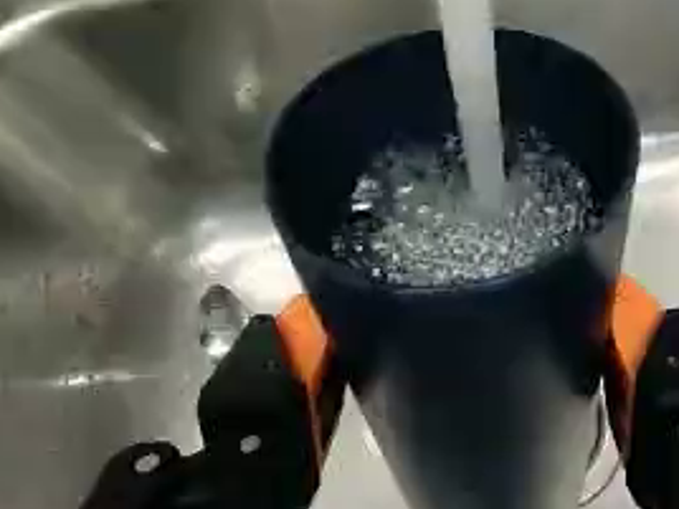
> From the camera's point of view, which is nearer: the surface at (540, 54) or the surface at (616, 484)?
the surface at (540, 54)
> Along the viewing direction, how far away is the surface at (102, 330)? No need to be exact.
40 cm
> So how much further back is the surface at (160, 251) than the surface at (1, 54), then? No need to be exact.
12 cm
> What's the depth of the surface at (34, 84) in this frame? No need to be exact.
34 cm
> What is the true 3D distance from the surface at (540, 54) to the surface at (102, 330)? No need to be exact.
34 cm
